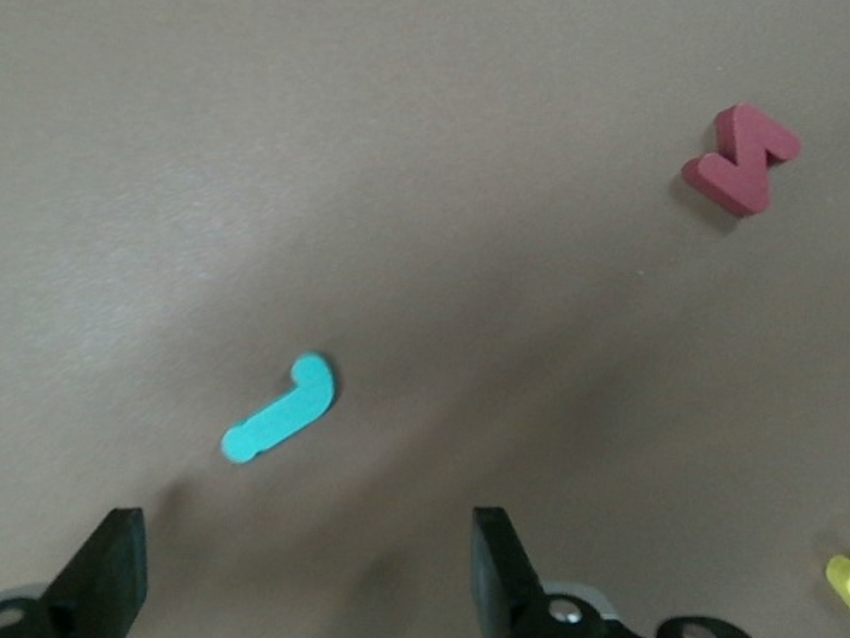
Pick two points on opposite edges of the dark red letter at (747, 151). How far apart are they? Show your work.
True size ≈ 2.8 cm
Endpoints: (714, 203), (770, 118)
Size in the image = √((770 − 714)² + (203 − 118)²) = 102 px
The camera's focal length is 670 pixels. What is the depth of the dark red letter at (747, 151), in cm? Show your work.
Depth = focal length × true size ÷ size in the image = 670 × 2.8 ÷ 102 = 18.4 cm
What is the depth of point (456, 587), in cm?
18.1
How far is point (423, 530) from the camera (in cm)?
18.1
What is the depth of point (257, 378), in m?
0.178
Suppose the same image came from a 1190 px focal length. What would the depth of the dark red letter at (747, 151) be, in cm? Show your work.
Depth = focal length × true size ÷ size in the image = 1190 × 2.8 ÷ 102 = 32.7 cm
